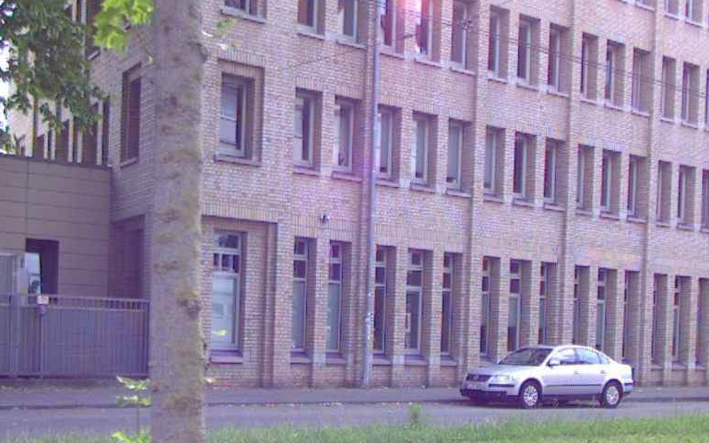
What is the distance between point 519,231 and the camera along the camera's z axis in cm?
2706

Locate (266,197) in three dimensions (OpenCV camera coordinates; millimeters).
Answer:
(-2134, -546, 21962)

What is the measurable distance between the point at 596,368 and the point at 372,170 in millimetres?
7534

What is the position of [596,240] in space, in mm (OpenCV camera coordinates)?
(7480, 644, 28983)

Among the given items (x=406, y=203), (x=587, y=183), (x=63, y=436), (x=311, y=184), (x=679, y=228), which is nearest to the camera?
(x=63, y=436)

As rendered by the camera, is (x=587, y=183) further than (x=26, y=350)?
Yes

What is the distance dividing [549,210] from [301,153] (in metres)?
8.47

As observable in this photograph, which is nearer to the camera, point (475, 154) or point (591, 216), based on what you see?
point (475, 154)

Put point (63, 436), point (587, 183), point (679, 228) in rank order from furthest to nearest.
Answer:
point (679, 228) → point (587, 183) → point (63, 436)

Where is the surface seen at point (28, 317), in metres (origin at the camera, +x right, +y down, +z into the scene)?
(-6.87, 1.91, 18.55)

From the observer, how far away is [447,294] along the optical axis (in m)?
25.7

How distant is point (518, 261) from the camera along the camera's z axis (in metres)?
27.4

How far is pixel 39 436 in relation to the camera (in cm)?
1000

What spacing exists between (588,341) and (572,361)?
24.5ft

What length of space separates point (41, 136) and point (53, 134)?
1.31 meters

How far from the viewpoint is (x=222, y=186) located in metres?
21.3

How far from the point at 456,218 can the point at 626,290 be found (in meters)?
7.70

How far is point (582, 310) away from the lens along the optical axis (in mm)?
28535

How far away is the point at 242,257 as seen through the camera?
21762mm

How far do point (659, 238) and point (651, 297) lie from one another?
188 centimetres

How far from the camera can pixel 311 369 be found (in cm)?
2250

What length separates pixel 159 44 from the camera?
2.51 metres

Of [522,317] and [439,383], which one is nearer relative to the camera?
[439,383]
